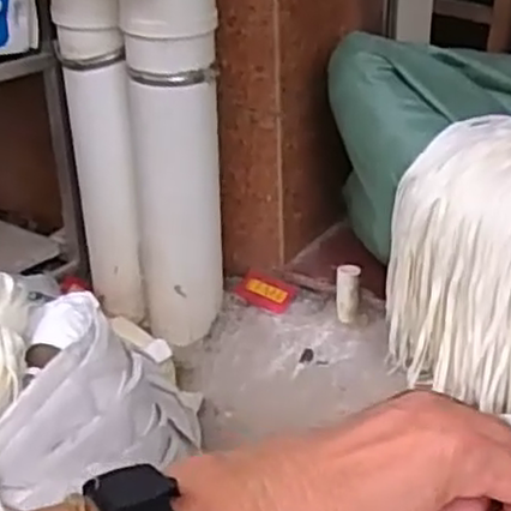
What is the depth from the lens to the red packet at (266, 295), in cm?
123.9
